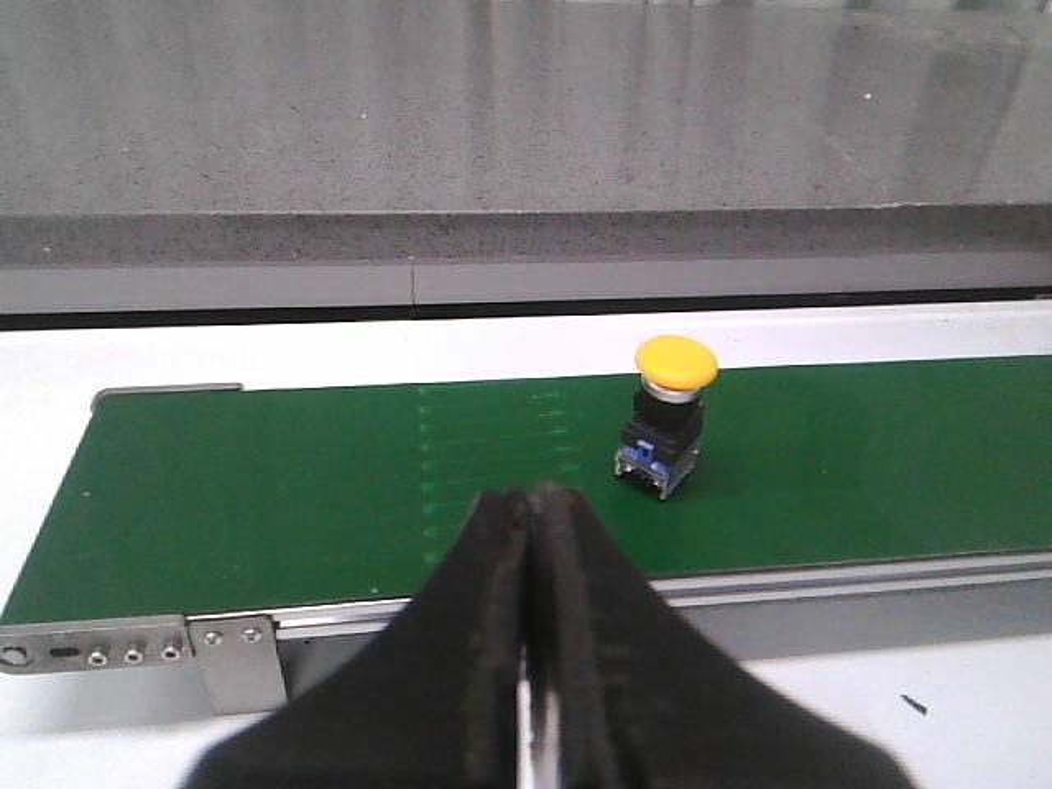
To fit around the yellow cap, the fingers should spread 3.5 centimeters.
